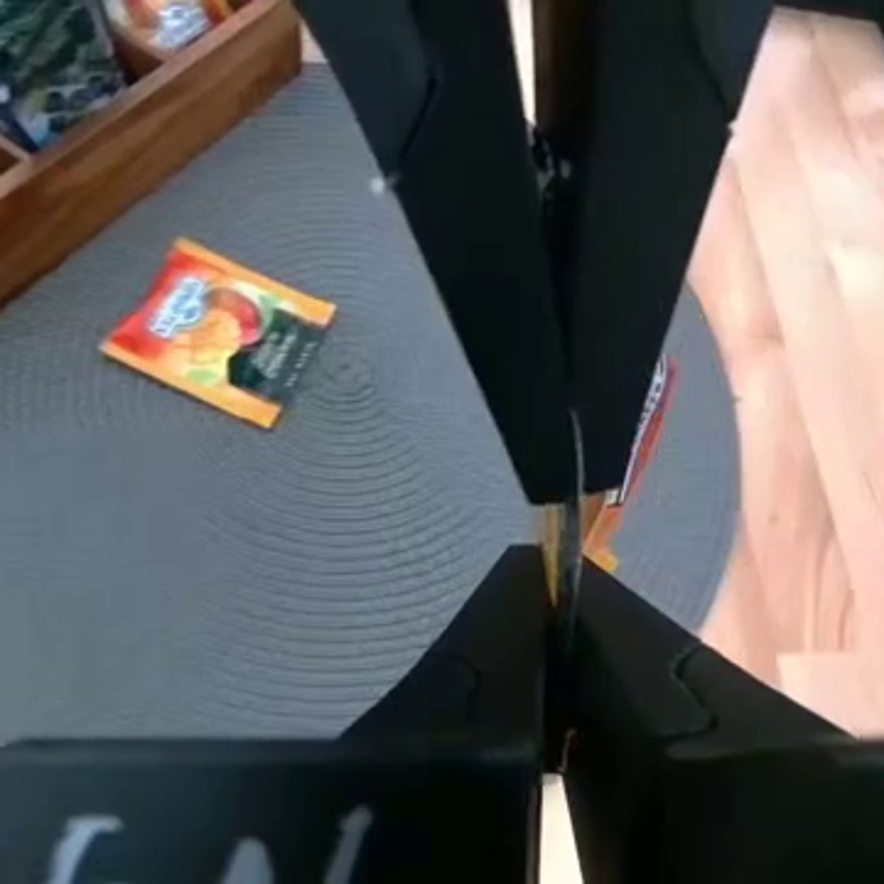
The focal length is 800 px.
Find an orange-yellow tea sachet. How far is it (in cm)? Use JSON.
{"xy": [224, 332], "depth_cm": 33.6}
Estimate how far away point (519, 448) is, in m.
0.080
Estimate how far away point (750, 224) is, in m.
0.441
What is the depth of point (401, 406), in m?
0.344
